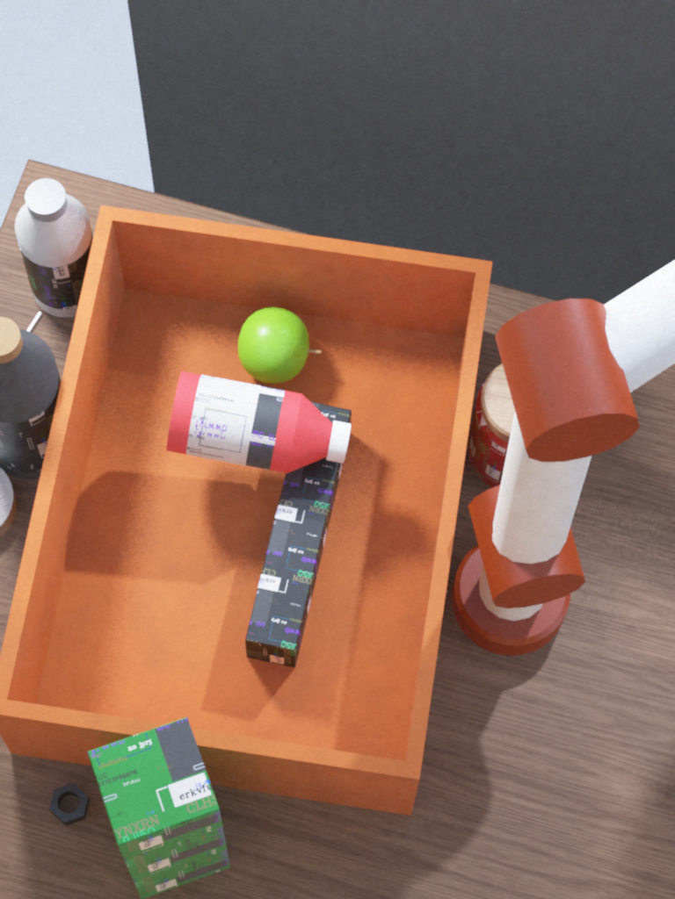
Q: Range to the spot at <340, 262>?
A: 156 cm.
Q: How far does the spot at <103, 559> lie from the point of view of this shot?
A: 158 cm.
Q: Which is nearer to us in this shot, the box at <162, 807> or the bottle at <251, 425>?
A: The box.
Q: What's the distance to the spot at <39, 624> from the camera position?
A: 150 cm.
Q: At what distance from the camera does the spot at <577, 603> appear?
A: 158 cm.
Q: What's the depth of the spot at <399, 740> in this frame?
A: 153 cm.
